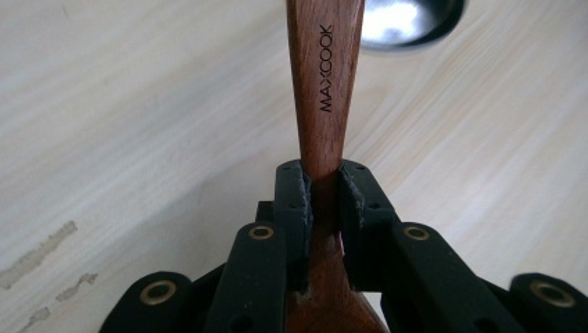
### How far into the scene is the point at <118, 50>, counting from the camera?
About 17.4 cm

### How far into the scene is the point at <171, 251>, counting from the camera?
About 15.1 cm

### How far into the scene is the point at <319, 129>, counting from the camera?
About 8.4 cm

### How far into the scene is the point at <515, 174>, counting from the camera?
About 19.1 cm

